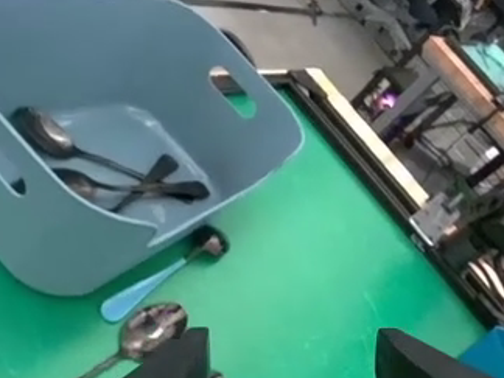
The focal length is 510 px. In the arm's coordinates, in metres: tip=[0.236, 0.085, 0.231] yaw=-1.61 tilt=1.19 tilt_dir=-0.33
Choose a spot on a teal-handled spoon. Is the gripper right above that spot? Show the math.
Teal-handled spoon: at (123, 302)
Spot straight below the gripper: below the image
Offset right in the image ≈ 0.034 m
Offset up in the image ≈ 0.175 m
Image right, in the arm's axes = (cos(yaw), sin(yaw)) = (cos(-1.61), sin(-1.61)) = (-0.039, -0.999)
Image up, in the arm's axes = (-sin(yaw), cos(yaw)) = (0.999, -0.039)
Move = offset right * image right + offset up * image up = 0.034 * (-0.039, -0.999) + 0.175 * (0.999, -0.039) = (0.173, -0.041) m
Target = tip + move = (0.236, 0.085) + (0.173, -0.041) = (0.409, 0.044) m
Distance to move = sqrt(0.173^2 + (-0.041)^2) = 0.178 m
Lined up (within 0.02 m)? 0.178 >= 0.02, so no
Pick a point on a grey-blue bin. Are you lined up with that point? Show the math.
Grey-blue bin: at (98, 56)
Spot straight below the gripper: below the image
Offset right in the image ≈ -0.054 m
Offset up in the image ≈ 0.363 m
Image right, in the arm's axes = (cos(yaw), sin(yaw)) = (cos(-1.61), sin(-1.61)) = (-0.039, -0.999)
Image up, in the arm's axes = (-sin(yaw), cos(yaw)) = (0.999, -0.039)
Move = offset right * image right + offset up * image up = -0.054 * (-0.039, -0.999) + 0.363 * (0.999, -0.039) = (0.365, 0.040) m
Target = tip + move = (0.236, 0.085) + (0.365, 0.040) = (0.601, 0.125) m
Distance to move = sqrt(0.365^2 + 0.040^2) = 0.367 m
Lined up (within 0.02 m)? 0.367 >= 0.02, so no
